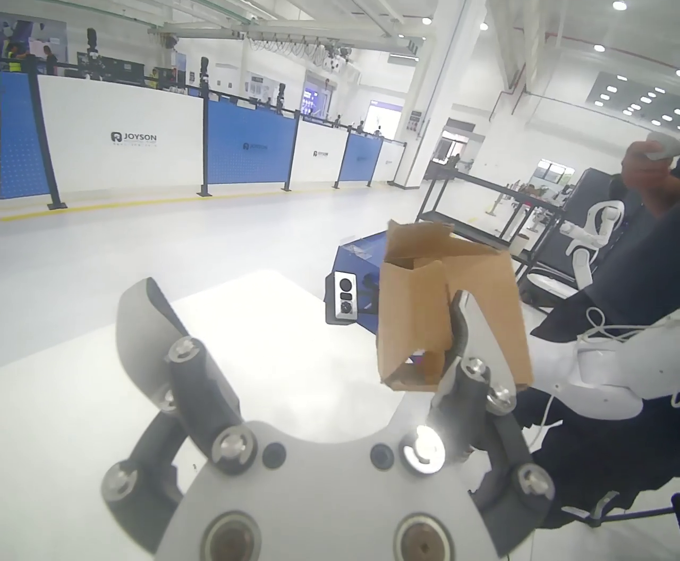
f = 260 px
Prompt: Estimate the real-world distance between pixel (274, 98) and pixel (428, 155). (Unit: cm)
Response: Best guess: 382.4 cm.

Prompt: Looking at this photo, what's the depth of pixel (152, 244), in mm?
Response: That's 2149 mm.

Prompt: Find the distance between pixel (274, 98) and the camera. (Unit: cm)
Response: Approximately 537.3 cm.

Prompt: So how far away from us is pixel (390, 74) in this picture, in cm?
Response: Roughly 585.9 cm.

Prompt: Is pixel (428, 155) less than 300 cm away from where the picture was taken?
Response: Nope

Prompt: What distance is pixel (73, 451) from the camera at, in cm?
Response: Pixel (73, 451) sits about 35.0 cm away.

